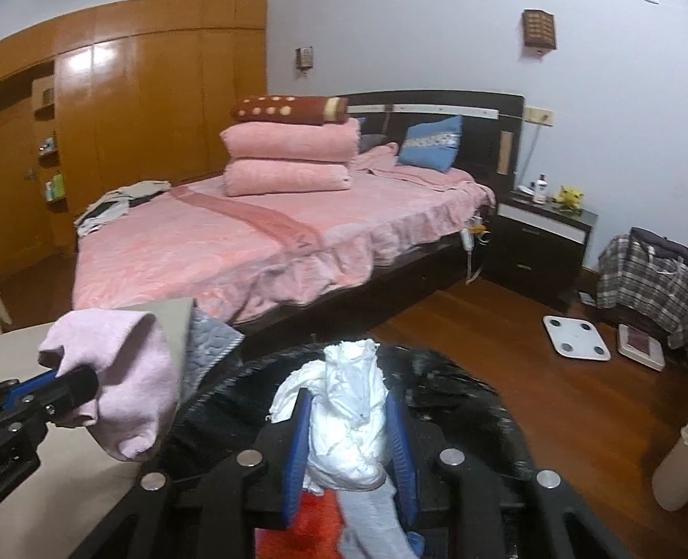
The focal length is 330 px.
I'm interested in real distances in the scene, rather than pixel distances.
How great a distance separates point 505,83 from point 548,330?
1.418 m

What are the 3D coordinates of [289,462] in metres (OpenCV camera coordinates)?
(-0.015, 0.048, 0.075)

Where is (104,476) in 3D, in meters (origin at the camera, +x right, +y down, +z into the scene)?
(-0.238, 0.183, 0.206)

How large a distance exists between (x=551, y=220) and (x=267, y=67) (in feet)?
11.192

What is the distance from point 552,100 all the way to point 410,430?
1976 mm

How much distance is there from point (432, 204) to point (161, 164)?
2.812m

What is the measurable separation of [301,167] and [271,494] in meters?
1.421

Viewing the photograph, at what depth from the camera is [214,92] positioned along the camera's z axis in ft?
9.407

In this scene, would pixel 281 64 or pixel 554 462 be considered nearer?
pixel 554 462

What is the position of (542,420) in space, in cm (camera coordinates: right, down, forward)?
(62.4, 42.2, 80.1)

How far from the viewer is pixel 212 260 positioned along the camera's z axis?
0.803 m

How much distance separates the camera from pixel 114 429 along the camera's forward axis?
5.60 inches

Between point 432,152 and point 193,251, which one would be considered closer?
point 193,251

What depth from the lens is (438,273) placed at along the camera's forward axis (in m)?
1.439

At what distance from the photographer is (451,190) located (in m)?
1.502

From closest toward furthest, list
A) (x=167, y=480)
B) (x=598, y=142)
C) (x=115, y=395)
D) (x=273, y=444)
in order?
(x=167, y=480)
(x=273, y=444)
(x=115, y=395)
(x=598, y=142)

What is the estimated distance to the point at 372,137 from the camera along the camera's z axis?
222.0 cm

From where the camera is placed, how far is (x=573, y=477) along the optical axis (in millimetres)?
597

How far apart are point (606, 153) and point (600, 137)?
0.307 ft

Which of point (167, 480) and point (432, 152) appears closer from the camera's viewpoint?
point (167, 480)

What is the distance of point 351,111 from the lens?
2392 mm

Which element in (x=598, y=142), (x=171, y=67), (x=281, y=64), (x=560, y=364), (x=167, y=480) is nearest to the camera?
(x=167, y=480)

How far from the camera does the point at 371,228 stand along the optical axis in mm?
1105
